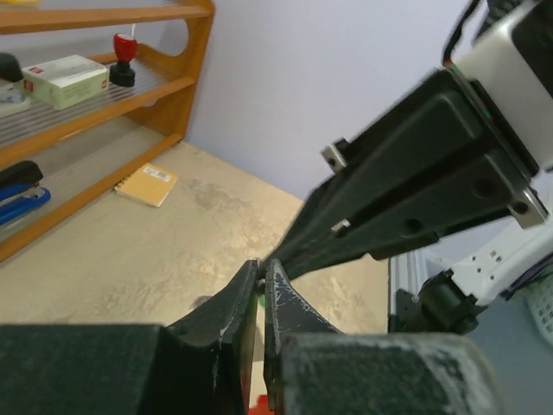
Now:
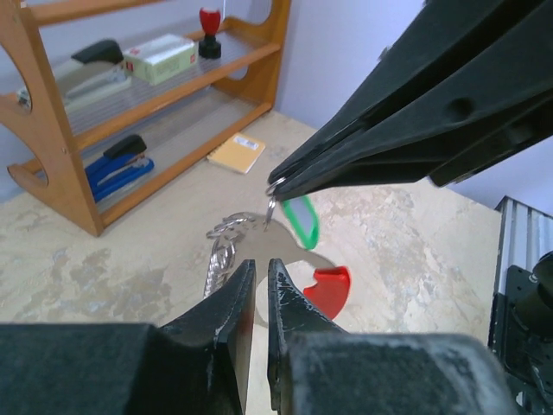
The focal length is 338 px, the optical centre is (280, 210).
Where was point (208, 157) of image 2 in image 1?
[116, 189]
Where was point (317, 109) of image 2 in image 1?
[228, 143]
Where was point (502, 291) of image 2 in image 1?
[394, 312]
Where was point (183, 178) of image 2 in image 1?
[87, 211]
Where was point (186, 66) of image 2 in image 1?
[96, 91]
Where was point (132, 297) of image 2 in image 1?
hidden
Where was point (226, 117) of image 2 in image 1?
[134, 145]
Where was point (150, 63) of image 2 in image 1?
[57, 85]
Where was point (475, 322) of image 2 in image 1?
hidden
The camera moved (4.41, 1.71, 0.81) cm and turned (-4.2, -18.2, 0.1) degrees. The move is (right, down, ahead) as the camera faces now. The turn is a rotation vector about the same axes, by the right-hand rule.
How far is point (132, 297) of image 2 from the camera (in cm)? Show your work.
Same point in image 1: hidden, so can't triangulate
Depth by eye ≈ 43.0 cm
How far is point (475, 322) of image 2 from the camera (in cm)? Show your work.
Same point in image 1: hidden, so can't triangulate
Depth by eye ≈ 48.6 cm
